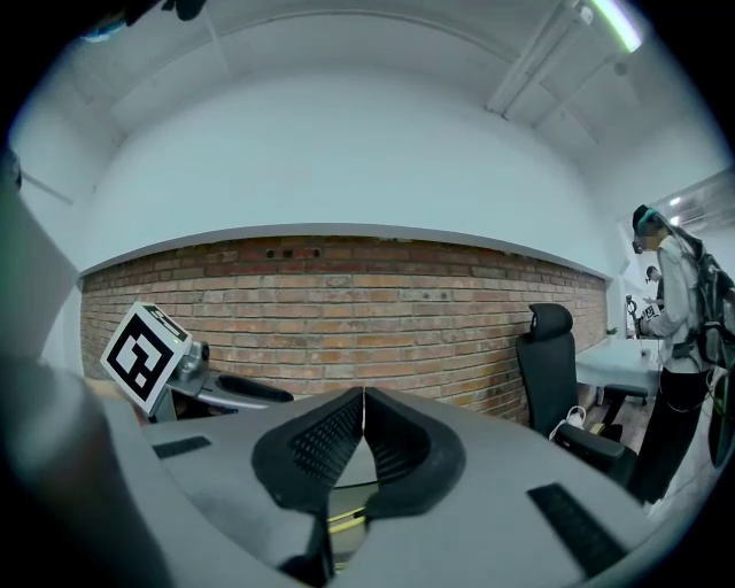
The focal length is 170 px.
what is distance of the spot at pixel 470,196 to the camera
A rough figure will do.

Around 62 cm

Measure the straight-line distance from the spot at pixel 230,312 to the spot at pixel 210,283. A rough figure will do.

Around 17 cm

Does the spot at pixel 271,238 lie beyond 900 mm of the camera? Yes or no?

No

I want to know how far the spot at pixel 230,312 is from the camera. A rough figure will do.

Around 58 cm

